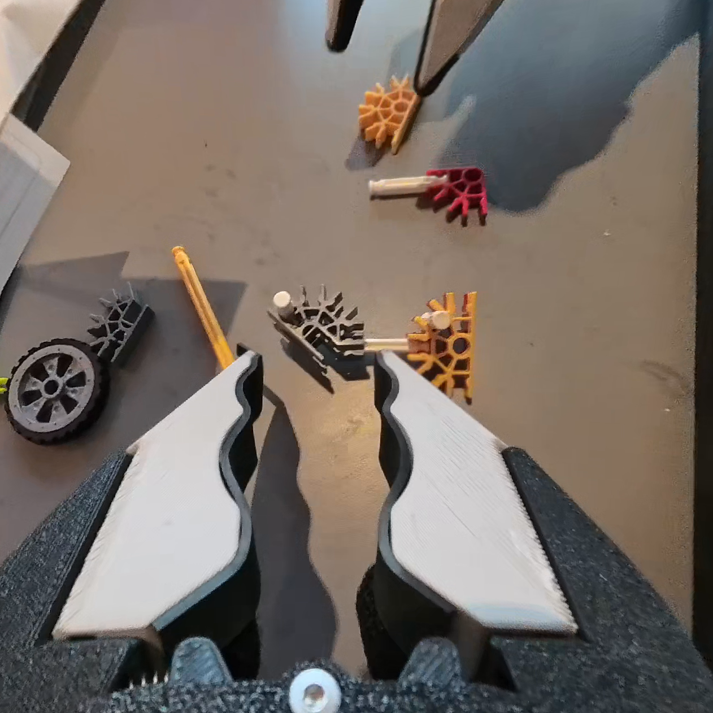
**Question:** Depth estimate for the orange rod at (204, 308), please. I need it in cm.
**Answer:** 19.0 centimeters or so.

**Question:** Estimate the camera's range to the grey connector at (317, 325). I need it in cm.
**Answer:** It's about 16.6 centimeters away.

**Question:** How far apart, point to point, are pixel (257, 184) and the grey table at (194, 158) in cm?
**Answer:** Just about 3.8 centimeters.

